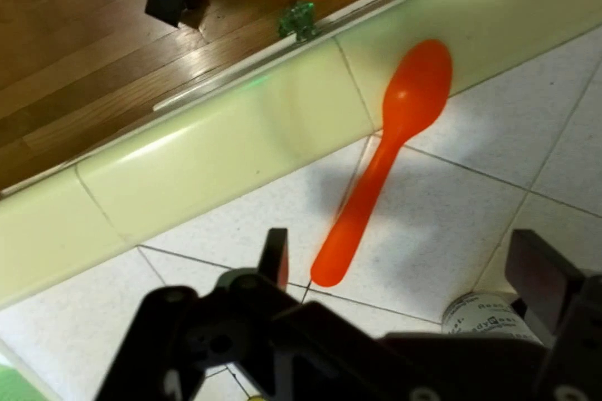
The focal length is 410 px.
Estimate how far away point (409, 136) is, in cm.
22.5
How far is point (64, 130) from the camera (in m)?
1.086
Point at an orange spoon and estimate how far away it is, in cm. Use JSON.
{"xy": [419, 87], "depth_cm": 21.2}
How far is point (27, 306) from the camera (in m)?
0.248
